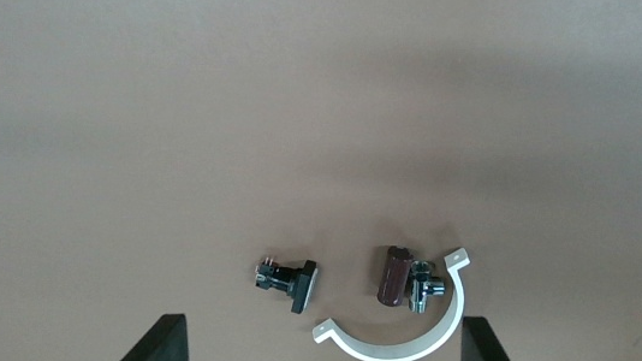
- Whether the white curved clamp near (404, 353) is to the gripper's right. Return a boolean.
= true
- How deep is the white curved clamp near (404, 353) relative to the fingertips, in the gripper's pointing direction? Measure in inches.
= 14.6
